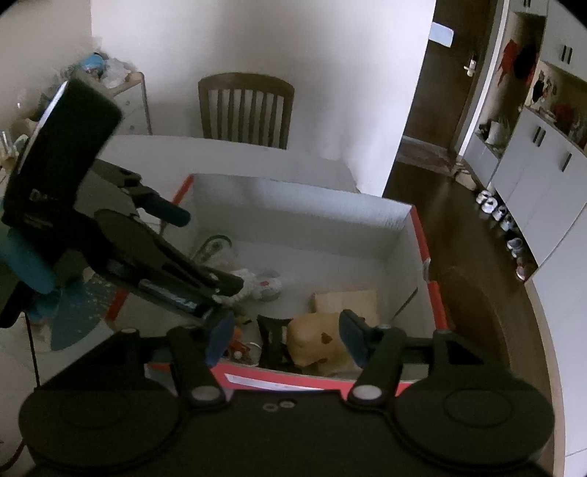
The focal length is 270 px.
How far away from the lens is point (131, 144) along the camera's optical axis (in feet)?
1.848

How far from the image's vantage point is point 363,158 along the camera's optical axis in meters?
1.174

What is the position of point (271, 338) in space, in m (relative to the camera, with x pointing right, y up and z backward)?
(-0.024, -0.087, -0.263)

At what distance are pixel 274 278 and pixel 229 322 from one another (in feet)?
0.688

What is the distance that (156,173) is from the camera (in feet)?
1.574

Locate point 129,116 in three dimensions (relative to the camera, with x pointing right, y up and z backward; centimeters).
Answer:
(-72.3, 59.2, -92.0)

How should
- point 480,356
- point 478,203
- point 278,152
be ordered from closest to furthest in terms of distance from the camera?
point 480,356
point 278,152
point 478,203

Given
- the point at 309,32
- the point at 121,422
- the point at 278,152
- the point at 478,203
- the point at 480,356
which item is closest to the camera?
the point at 121,422

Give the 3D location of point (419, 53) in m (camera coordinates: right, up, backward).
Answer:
(0.479, 0.767, -0.765)

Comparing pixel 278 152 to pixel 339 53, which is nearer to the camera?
pixel 278 152

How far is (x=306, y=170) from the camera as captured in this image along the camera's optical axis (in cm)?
51.7

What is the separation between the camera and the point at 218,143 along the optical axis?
1.864 feet

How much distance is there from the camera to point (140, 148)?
1.806 feet

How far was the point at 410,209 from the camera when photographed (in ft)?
0.991

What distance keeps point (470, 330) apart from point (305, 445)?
365mm

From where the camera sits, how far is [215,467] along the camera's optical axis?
0.034 meters

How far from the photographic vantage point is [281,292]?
32.3 centimetres

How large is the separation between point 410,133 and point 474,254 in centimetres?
137.3

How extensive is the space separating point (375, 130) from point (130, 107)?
1075 mm

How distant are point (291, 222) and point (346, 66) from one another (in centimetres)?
89.3

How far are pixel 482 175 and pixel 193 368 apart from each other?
8.212 ft

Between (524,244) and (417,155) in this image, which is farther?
(417,155)

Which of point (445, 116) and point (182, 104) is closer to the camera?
point (182, 104)
